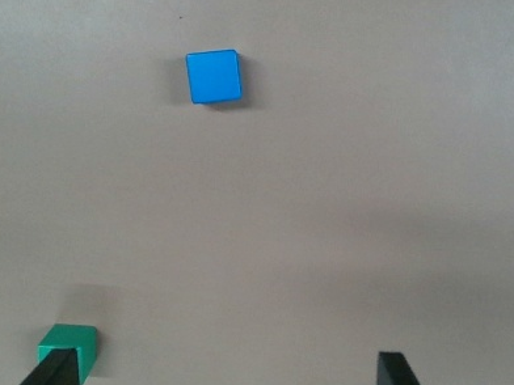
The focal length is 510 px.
Quick one: in the image, is the green cube at (63, 335) down or up from the bright blue matte cube at (213, 70)?

Down.

Horizontally in the image, is the bright blue matte cube at (213, 70) on the left or the right of the green cube at (63, 335)?

Right.

Would a finger opening of 0.03 m be too small for the bright blue matte cube at (213, 70)? Write 1 for yes and 0 for no.

1

